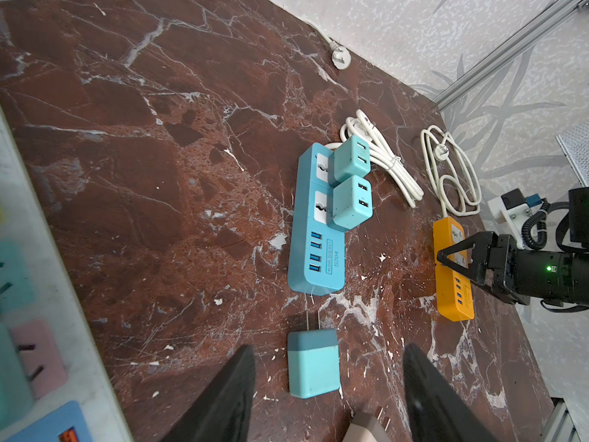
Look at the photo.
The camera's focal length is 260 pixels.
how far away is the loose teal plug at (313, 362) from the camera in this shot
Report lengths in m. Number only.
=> 0.218
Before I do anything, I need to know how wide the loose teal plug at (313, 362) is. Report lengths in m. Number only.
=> 0.045
